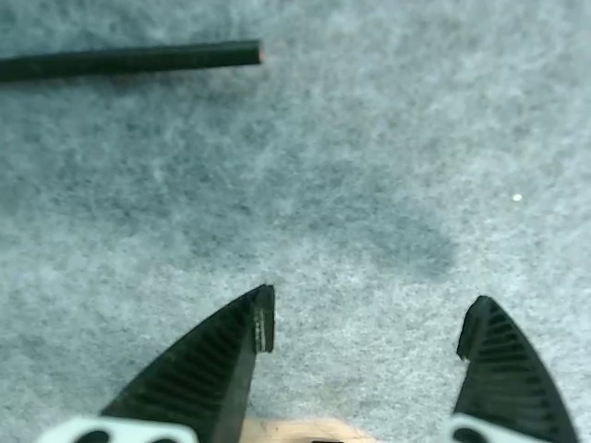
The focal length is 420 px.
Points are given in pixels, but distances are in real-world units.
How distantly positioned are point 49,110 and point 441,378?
5.73 inches

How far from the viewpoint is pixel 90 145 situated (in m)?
0.110

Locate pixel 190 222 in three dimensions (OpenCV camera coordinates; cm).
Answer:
(-3.3, 0.0, 12.0)

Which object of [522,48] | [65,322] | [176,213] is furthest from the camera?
[65,322]

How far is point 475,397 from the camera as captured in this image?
0.273ft

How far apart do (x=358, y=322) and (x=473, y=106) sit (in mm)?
73

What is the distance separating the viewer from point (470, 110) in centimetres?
10.3

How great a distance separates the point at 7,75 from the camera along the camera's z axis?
10.0 cm

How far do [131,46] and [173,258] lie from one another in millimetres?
59

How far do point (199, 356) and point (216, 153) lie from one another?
0.168 ft

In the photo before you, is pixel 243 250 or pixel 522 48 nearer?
pixel 522 48

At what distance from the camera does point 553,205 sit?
0.114m

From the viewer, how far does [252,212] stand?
4.64 inches

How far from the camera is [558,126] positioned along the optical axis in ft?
0.341

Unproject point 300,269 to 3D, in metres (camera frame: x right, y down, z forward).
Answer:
(-0.002, 0.014, 0.126)

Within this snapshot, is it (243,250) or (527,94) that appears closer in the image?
(527,94)

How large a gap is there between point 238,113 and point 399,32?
0.043 meters

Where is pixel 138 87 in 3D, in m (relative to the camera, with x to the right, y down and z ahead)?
(-0.041, -0.033, 0.103)

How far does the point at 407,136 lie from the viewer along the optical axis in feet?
0.350

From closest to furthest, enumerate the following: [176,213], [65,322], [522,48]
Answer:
[522,48] → [176,213] → [65,322]

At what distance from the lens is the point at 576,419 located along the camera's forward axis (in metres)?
0.153

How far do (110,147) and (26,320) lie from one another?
7.4 cm

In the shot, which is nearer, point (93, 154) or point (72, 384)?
point (93, 154)
